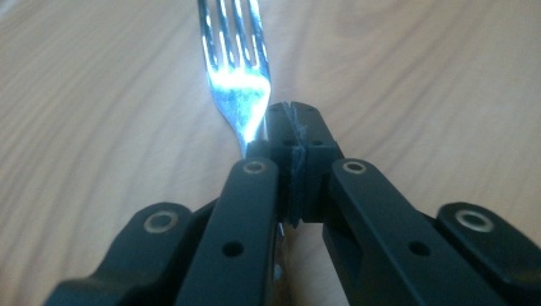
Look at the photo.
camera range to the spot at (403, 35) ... 4.6 inches
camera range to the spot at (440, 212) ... 2.5 inches
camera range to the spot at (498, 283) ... 2.0 inches
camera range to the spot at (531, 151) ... 4.7 inches
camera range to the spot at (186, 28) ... 4.3 inches
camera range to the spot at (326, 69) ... 4.4 inches
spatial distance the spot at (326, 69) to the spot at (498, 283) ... 3.4 inches
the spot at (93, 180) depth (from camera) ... 4.0 inches
